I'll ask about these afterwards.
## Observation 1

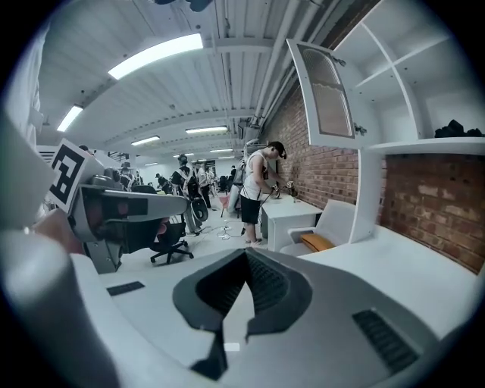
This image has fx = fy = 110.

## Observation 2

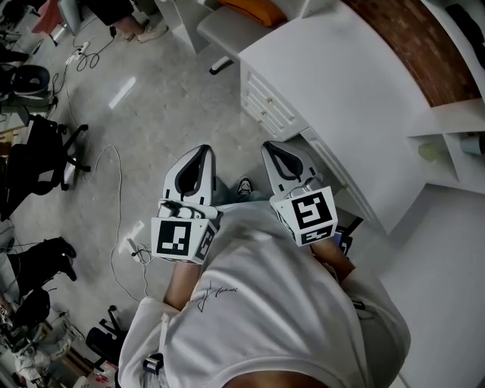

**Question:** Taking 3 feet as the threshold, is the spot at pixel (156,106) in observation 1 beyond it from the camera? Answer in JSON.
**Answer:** {"value": true}

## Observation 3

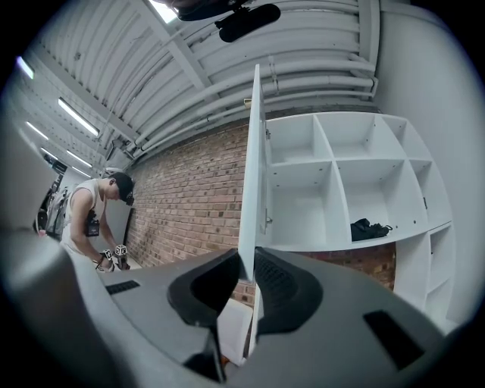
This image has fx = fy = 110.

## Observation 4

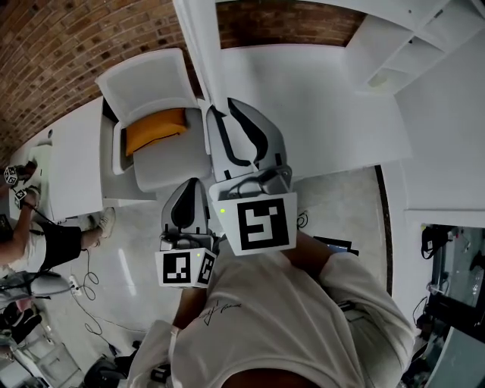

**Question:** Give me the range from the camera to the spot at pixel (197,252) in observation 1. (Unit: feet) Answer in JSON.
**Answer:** {"value_ft": 5.3}

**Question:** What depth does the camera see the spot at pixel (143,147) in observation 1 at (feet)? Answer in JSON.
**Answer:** {"value_ft": 11.3}

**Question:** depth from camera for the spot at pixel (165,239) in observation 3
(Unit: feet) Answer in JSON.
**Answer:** {"value_ft": 3.0}

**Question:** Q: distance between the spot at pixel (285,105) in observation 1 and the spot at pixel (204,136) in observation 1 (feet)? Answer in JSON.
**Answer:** {"value_ft": 10.3}

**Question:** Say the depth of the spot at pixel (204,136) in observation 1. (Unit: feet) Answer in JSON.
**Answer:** {"value_ft": 12.5}

